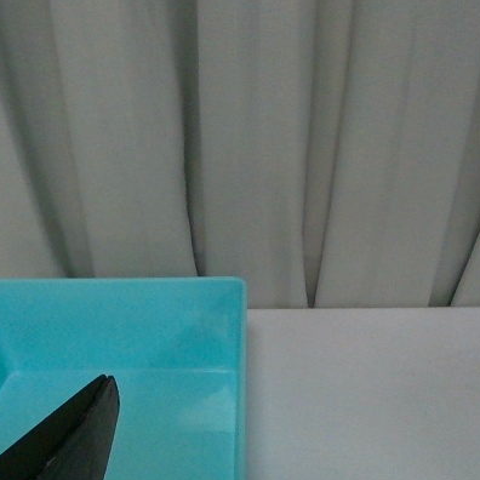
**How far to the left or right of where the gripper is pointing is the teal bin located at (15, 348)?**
It comes to 242 mm left.

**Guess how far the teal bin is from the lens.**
Close to 455 mm.

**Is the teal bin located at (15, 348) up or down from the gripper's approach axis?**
Move the gripper down.

